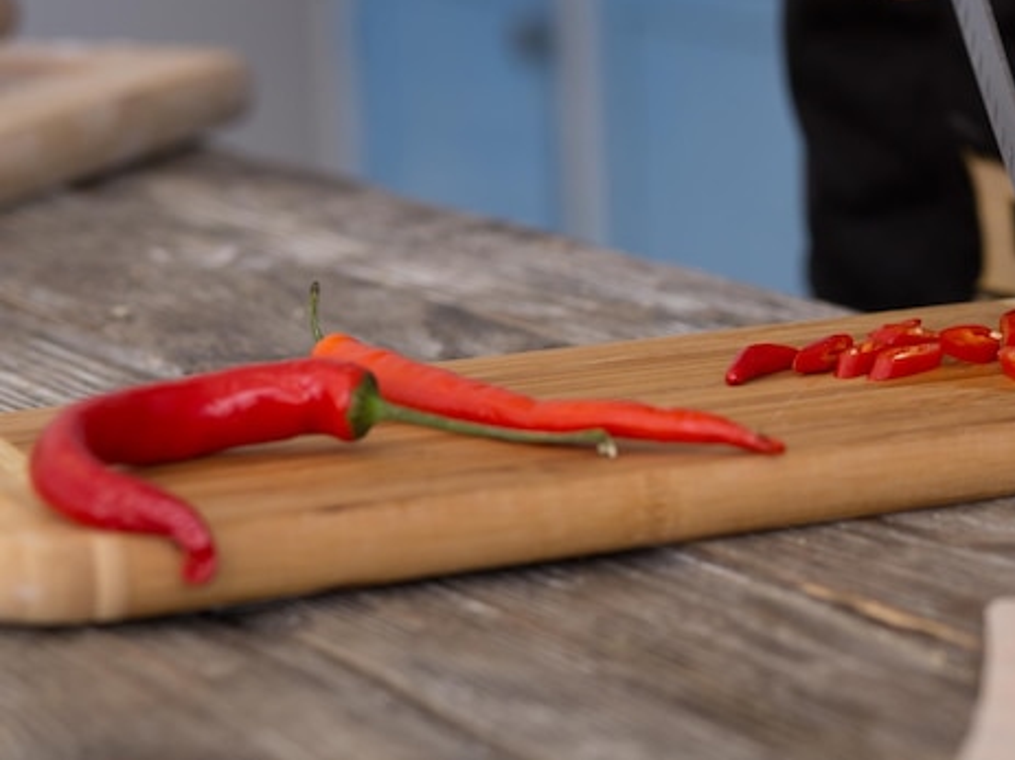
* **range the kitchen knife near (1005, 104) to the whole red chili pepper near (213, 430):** 24cm.
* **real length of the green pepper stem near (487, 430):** 6cm.
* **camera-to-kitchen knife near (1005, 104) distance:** 89cm.
